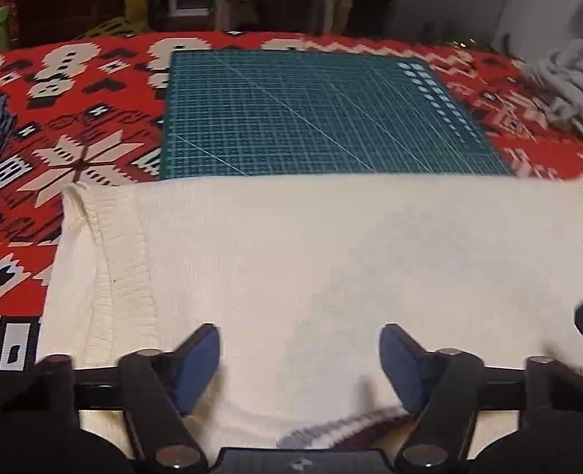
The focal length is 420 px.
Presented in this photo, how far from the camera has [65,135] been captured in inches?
12.22

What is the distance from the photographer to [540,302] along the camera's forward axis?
23.8 centimetres

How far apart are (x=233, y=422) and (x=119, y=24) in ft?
5.510

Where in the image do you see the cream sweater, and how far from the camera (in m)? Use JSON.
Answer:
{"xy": [332, 259], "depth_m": 0.242}

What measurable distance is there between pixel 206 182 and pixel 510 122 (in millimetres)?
342

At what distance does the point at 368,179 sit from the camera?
11.42 inches

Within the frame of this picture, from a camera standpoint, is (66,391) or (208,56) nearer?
(66,391)

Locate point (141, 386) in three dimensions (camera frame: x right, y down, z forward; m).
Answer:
(-0.032, 0.032, 0.082)

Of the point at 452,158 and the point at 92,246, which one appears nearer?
the point at 92,246

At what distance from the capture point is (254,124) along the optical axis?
1.116 feet

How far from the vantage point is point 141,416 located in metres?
0.071

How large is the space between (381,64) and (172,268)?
0.359 metres

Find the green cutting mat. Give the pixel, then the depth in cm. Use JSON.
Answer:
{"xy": [303, 112], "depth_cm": 36.2}

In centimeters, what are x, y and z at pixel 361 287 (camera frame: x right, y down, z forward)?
(3.9, 2.8, 23.2)

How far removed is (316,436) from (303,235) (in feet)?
0.390

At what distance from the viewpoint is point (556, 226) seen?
0.280 metres

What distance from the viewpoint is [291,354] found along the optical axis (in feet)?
0.665

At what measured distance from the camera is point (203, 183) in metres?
0.263

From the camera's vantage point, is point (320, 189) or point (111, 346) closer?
point (111, 346)
